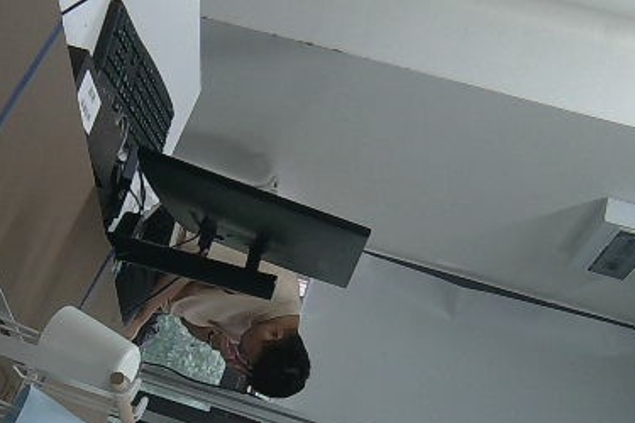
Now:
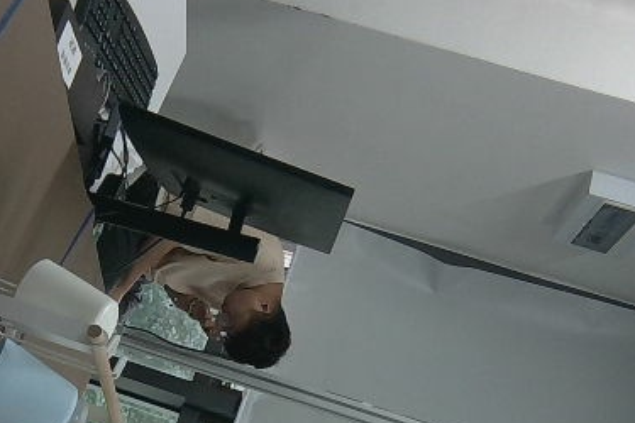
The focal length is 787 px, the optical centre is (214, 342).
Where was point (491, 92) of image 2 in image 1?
[504, 122]
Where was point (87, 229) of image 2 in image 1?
[106, 269]
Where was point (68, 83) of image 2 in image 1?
[88, 130]
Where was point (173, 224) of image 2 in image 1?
[191, 263]
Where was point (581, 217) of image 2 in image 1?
[597, 244]
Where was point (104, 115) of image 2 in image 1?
[122, 157]
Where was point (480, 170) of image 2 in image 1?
[494, 198]
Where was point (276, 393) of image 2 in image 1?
out of view
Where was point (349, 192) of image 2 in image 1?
[365, 231]
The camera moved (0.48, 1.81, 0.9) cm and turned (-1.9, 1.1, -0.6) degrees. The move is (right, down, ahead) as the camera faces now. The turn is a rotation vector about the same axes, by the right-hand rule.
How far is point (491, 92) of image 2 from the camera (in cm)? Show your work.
Match in image 1: (504, 122)
Lens distortion: small
Corrected for the turn = (504, 122) rotated by (1.9, -1.1, 0.6) degrees = (492, 98)
Disparity in y = 98 - 92 = 6 px, too small to triangulate
Depth ~ 229.5 cm
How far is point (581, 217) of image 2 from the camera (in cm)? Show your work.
Match in image 1: (597, 244)
Lens distortion: small
Corrected for the turn = (597, 244) rotated by (1.9, -1.1, 0.6) degrees = (581, 222)
Disparity in y = 222 - 217 = 5 px, too small to triangulate
Depth ~ 252.3 cm
